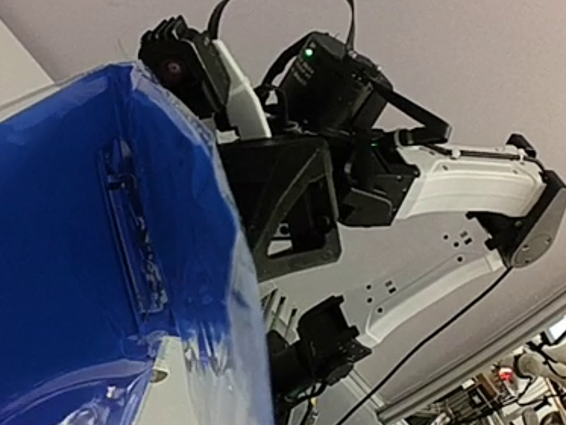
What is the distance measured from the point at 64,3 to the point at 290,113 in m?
0.601

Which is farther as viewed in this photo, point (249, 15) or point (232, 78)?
point (249, 15)

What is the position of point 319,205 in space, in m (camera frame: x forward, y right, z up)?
(0.277, 0.019, 0.004)

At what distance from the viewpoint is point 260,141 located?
0.275 meters

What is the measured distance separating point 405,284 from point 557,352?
1771 millimetres

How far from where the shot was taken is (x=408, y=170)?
0.411 meters

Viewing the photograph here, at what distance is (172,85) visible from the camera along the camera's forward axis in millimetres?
265

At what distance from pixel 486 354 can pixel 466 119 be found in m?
0.388

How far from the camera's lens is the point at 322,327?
61.8 centimetres

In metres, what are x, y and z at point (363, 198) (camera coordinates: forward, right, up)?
(0.386, 0.060, 0.011)

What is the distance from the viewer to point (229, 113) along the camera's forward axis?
28.0cm

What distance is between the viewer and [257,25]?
28.42 inches

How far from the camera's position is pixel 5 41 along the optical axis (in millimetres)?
703

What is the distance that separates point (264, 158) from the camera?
0.865 feet

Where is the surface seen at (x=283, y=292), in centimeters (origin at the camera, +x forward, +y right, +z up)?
(84.1, 0.0, -13.0)

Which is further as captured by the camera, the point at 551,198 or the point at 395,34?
the point at 395,34

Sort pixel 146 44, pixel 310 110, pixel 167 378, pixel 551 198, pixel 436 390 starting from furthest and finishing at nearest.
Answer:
pixel 436 390 > pixel 167 378 > pixel 551 198 > pixel 310 110 > pixel 146 44

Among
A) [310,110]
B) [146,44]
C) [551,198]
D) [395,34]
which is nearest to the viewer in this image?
[146,44]

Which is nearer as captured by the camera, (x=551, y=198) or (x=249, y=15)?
(x=551, y=198)

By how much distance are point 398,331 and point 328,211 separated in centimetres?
61.9

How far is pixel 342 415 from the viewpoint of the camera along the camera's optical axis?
2.557 feet

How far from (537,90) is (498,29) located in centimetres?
10.5

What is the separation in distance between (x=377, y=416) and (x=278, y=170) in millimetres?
756
